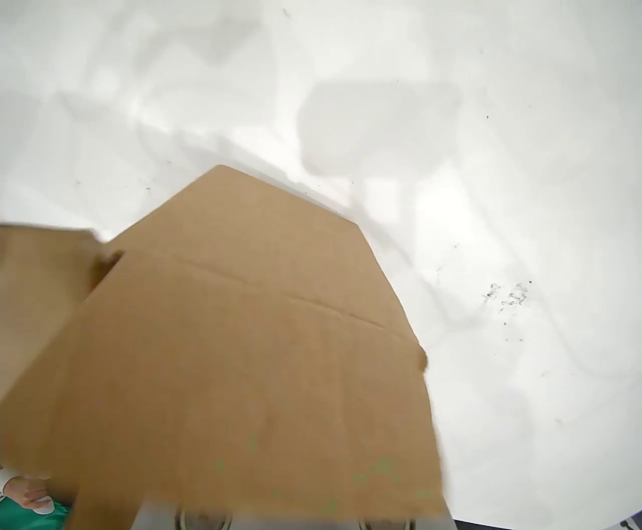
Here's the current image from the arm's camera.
camera to the point at (83, 135) distance pls
Answer in centimetres. Reply in plain English. Answer: From the viewpoint of this photo, the point at (83, 135) is 13.7cm away.
Depth to the point at (437, 225), please. Answer in centimetres. Reply in plain English. Answer: As far as I can tell, the point at (437, 225) is 12.9cm from the camera.
Distance of the point at (201, 94) from the lens in centimetres? Reply in plain English. Answer: The point at (201, 94) lies at roughly 11.9cm from the camera.
Is it more than 20cm from the camera to the point at (481, 85)? Yes or no? Answer: No
